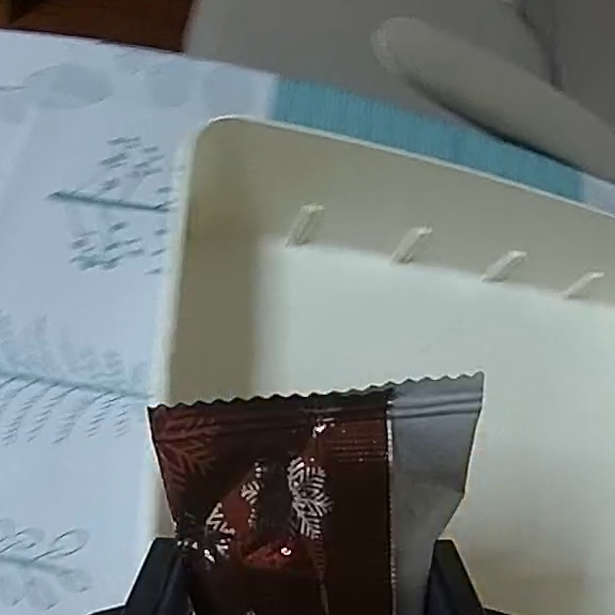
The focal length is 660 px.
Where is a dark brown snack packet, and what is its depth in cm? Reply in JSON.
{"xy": [277, 487], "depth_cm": 10.8}
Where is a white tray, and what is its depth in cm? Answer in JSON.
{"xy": [331, 259], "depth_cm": 35.1}
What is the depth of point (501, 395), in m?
0.360
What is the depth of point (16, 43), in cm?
33.7
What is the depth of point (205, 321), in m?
0.321
